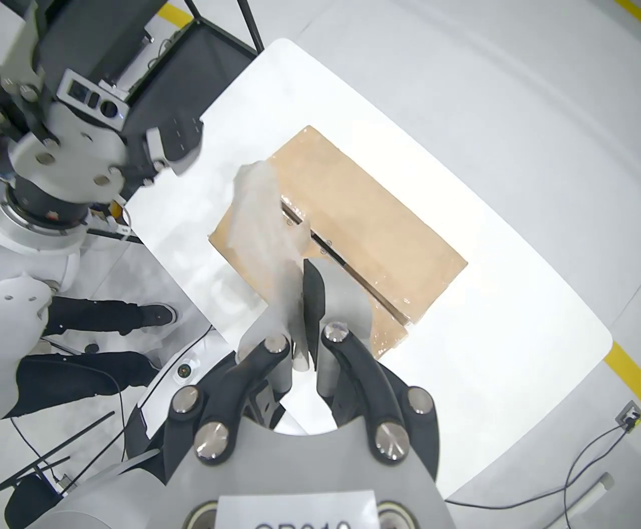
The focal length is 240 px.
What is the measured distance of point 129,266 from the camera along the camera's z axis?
1.24 meters

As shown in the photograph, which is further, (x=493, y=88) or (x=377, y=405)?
(x=493, y=88)

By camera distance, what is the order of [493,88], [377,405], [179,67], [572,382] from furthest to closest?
[493,88], [179,67], [572,382], [377,405]

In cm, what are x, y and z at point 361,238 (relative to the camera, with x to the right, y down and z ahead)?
(6.7, -3.6, 33.0)

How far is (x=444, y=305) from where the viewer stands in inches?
18.65

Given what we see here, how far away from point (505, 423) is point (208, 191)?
795mm

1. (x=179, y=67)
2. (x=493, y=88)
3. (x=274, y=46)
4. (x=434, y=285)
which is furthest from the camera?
(x=493, y=88)

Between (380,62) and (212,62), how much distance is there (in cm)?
83.0

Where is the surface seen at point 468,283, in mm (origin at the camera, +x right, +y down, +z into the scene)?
(308, 36, 467)

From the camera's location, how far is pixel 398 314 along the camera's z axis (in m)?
0.32

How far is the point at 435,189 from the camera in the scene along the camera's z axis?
48.3 centimetres

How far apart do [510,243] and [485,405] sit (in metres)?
0.32

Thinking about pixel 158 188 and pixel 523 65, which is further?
pixel 523 65

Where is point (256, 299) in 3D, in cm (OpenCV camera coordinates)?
(-12.5, 7.7, 53.5)

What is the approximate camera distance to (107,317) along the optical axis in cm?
92.8

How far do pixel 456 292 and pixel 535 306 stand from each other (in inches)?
5.99

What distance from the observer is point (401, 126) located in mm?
1119

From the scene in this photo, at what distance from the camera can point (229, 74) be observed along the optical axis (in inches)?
31.48

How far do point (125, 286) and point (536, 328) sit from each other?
160.8 centimetres

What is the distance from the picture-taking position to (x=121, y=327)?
1.00m

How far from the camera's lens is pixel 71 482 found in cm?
116.6

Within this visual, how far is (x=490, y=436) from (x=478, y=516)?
93.0cm

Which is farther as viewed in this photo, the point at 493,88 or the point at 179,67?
the point at 493,88
